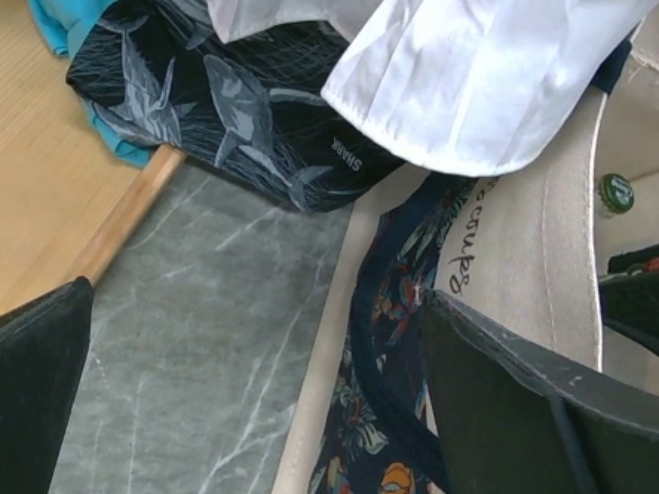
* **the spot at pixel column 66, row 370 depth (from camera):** 13 centimeters.
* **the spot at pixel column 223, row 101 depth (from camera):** 38 centimeters.
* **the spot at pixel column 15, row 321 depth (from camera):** 11 centimeters.
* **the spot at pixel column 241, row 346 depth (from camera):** 42 centimeters.
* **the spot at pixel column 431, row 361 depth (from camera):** 14 centimeters.
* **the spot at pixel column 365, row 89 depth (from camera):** 23 centimeters.
